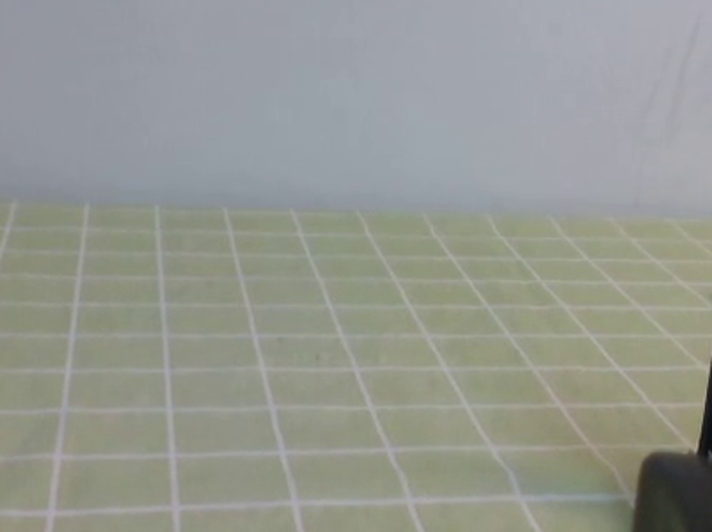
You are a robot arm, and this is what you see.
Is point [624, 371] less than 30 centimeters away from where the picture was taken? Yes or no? No.
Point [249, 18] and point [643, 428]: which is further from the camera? Point [249, 18].
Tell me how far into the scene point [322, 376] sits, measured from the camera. 56.6 centimeters.
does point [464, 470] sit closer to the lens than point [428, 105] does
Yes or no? Yes.
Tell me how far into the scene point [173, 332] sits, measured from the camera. 59.9 centimeters.
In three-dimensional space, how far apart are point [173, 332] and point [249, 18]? 25.5 centimeters.
